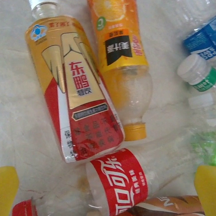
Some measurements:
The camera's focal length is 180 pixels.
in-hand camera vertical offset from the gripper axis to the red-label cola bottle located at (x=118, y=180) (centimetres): down: 6.4
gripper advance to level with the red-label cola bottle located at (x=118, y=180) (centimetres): 5.4
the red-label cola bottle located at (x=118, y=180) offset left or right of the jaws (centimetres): right: 1.3
